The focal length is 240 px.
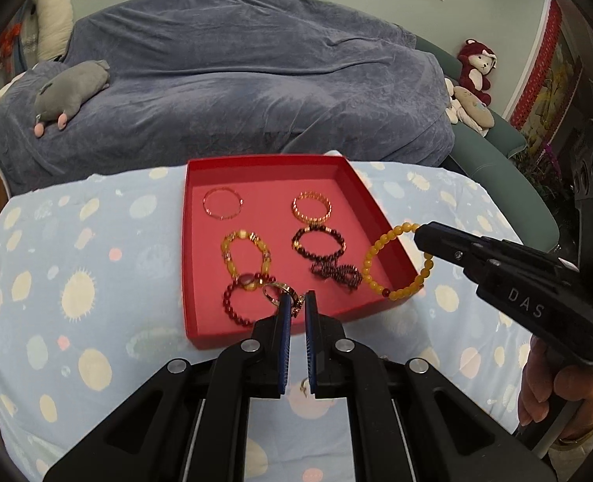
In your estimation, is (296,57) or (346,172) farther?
(296,57)

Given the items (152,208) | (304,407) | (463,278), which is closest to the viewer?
(304,407)

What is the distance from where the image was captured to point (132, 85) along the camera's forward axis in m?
0.710

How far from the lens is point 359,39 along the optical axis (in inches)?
38.04

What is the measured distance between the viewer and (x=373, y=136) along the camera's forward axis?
2.885ft

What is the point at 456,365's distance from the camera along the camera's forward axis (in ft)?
0.747

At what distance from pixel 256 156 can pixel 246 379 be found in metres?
0.312

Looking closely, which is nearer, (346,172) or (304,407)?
(304,407)

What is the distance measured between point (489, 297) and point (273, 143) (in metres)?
0.835

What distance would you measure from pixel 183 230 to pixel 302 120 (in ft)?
2.297

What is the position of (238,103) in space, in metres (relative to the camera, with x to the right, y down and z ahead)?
(-0.197, -0.462, 0.696)

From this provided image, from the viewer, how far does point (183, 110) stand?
2.093ft

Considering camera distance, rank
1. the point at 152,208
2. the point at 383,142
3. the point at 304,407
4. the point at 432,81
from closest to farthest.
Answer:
the point at 304,407 < the point at 152,208 < the point at 383,142 < the point at 432,81

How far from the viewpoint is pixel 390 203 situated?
0.398 metres

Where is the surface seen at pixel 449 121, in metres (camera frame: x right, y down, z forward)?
(0.857, -0.667, 1.028)

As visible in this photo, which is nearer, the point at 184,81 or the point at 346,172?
the point at 346,172

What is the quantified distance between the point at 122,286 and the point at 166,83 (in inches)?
37.83

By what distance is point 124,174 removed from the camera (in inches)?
12.73

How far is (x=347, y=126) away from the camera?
83.4cm

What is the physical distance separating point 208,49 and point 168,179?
91.5cm

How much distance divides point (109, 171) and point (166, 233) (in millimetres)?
675

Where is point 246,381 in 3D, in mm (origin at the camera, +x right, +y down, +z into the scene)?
(-15, 43, 63)

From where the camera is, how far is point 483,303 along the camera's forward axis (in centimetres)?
29.7
